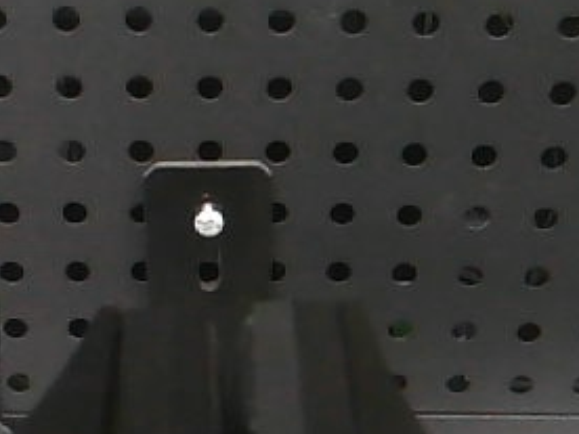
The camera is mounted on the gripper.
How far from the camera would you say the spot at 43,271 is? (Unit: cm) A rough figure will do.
roughly 25 cm
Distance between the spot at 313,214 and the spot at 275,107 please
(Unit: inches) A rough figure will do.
roughly 1 in
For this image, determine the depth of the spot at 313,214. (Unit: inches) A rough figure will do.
roughly 10 in
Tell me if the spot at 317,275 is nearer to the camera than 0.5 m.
yes
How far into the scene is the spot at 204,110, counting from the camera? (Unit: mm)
roughly 231 mm
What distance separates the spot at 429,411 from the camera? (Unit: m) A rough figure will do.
roughly 0.27 m
